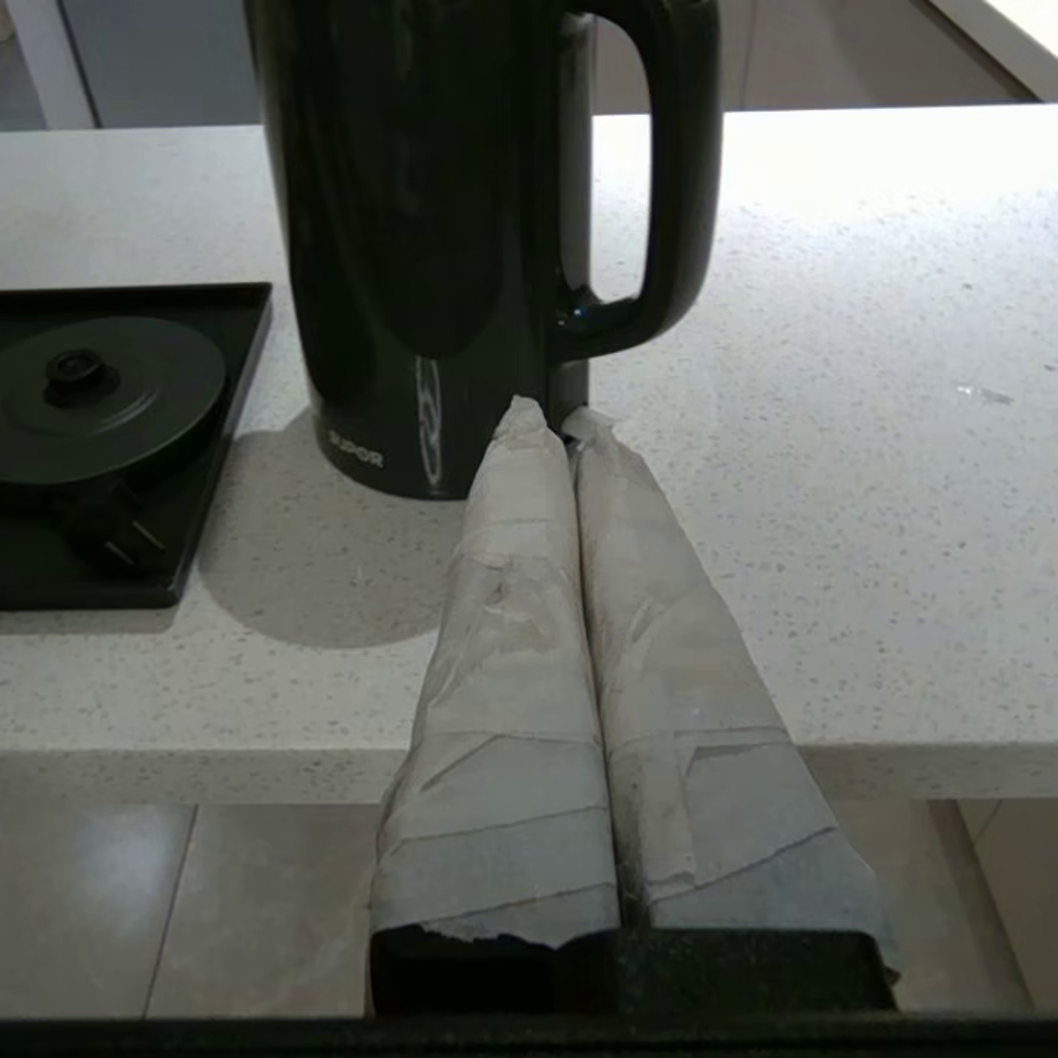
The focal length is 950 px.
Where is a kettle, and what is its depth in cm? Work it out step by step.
Position in the image: (426, 219)
Edges: (285, 249), (711, 249)
Size in the image = 711 - 285 = 426 px
True size ≈ 16.5 cm
Distance from the camera = focal length * true size / size in the image = 950 * 16.5 / 426 = 36.8 cm
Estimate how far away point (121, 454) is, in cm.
43.4
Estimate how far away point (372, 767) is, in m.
0.351
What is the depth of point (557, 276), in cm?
37.1
